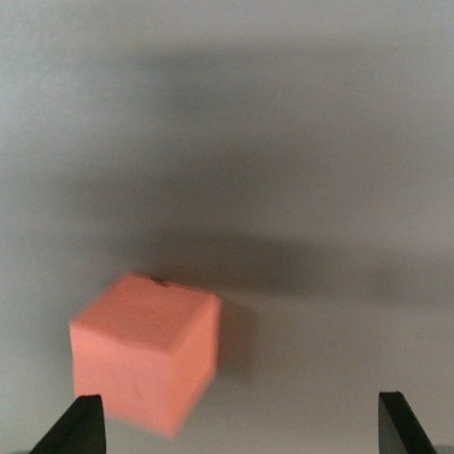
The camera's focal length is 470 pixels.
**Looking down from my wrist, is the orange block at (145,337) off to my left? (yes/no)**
Yes

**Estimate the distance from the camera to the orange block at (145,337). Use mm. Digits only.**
233

